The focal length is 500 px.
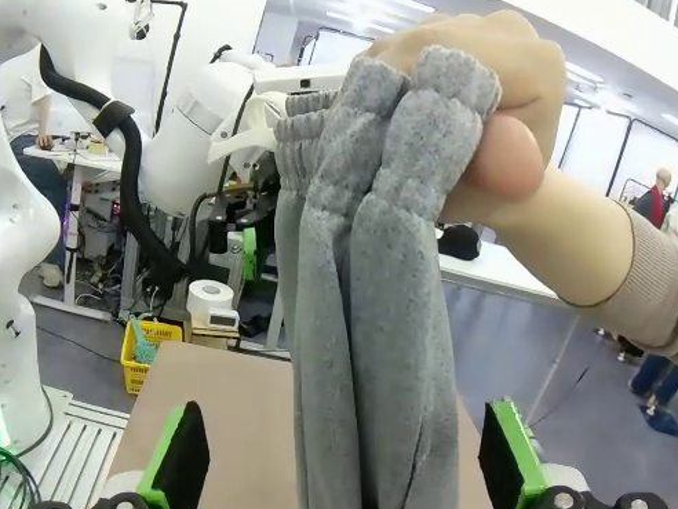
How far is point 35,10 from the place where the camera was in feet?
1.541

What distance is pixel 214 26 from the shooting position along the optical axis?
3.570 meters

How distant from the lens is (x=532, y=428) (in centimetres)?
243.5

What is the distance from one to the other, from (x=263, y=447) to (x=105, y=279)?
7.424 feet

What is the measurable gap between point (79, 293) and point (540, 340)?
10.757 ft

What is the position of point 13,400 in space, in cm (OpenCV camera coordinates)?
(-51.8, 22.4, 65.2)

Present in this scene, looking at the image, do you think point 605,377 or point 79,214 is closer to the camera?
point 79,214

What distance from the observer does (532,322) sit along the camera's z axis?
158.12 inches

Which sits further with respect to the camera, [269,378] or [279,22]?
[279,22]

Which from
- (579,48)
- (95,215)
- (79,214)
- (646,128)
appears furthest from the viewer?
(646,128)

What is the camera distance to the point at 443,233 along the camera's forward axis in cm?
199.9

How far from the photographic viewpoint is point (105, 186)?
2.612 m

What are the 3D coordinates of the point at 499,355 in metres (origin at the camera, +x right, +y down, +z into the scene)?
(1.099, 0.684, 3.265)

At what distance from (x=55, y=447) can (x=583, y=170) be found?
5.844 meters

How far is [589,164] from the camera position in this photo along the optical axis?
17.319 feet

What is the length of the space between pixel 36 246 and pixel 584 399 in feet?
10.378

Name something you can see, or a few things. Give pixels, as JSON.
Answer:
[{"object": "hanging fabric", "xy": [364, 384]}]

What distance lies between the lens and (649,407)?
2796 millimetres
